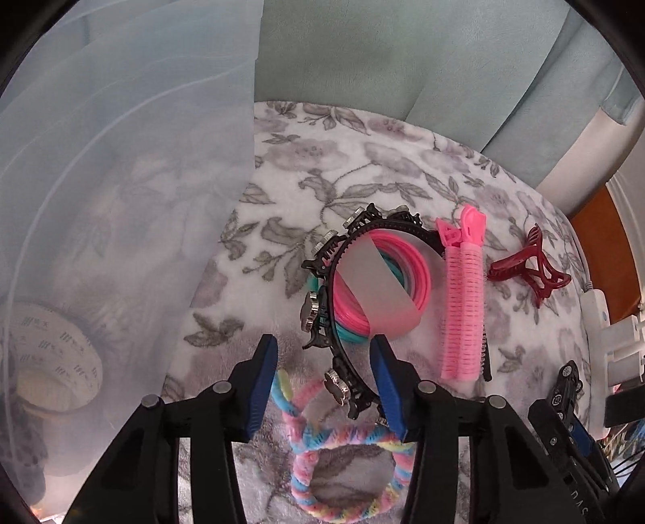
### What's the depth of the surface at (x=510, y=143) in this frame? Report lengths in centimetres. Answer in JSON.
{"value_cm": 20.4}

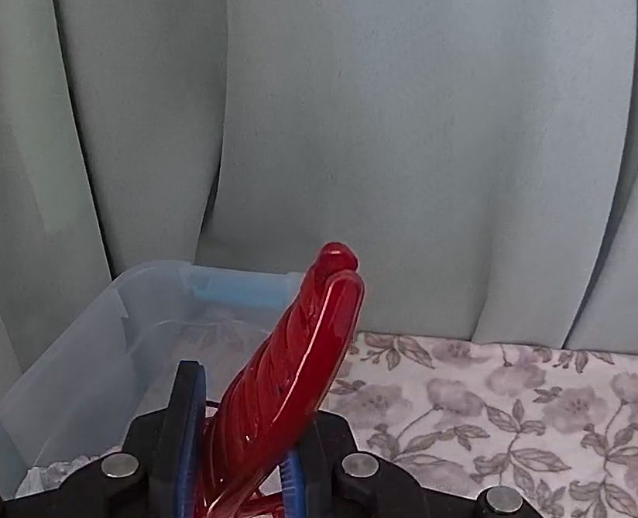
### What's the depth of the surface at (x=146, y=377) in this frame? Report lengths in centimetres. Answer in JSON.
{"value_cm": 45.9}

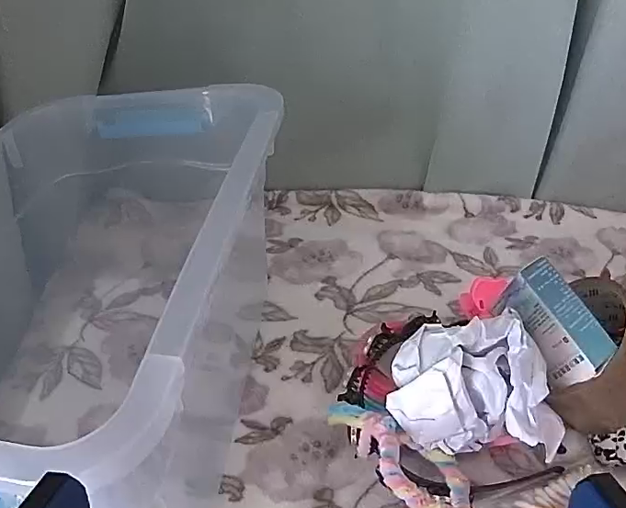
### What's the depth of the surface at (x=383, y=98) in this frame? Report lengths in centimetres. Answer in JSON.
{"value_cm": 47.2}

